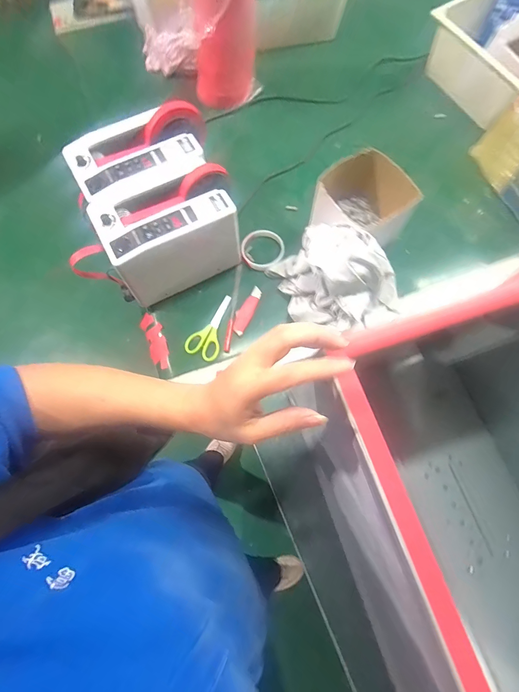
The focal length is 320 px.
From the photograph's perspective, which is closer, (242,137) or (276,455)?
(276,455)

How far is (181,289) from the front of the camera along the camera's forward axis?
0.609 metres

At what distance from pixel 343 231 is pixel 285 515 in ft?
1.512

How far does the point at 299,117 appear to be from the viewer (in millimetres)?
780

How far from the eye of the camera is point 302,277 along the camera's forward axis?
23.33 inches

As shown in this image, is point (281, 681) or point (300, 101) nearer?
point (300, 101)

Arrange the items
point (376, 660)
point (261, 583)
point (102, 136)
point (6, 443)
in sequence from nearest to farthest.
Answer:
point (6, 443) < point (376, 660) < point (102, 136) < point (261, 583)

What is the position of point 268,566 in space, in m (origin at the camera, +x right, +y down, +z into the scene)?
(0.031, 0.753, 1.104)

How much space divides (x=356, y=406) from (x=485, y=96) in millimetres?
840

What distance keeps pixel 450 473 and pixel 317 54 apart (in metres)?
0.962

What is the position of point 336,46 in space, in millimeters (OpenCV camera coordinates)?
(187, -730, 788)

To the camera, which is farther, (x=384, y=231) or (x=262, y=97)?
(x=262, y=97)

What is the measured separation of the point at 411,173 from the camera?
0.754m

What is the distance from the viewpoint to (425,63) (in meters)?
0.778

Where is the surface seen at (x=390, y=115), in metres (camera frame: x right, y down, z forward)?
(0.311, -0.549, 0.769)

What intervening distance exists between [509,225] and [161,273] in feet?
2.401

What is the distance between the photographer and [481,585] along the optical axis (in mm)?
487

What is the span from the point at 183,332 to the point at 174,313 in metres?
0.045

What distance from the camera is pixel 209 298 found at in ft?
2.006

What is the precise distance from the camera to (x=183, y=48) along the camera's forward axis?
0.785 m

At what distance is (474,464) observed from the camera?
0.525m

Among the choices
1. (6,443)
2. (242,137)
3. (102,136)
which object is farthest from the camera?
(242,137)

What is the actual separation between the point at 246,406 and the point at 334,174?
0.512m
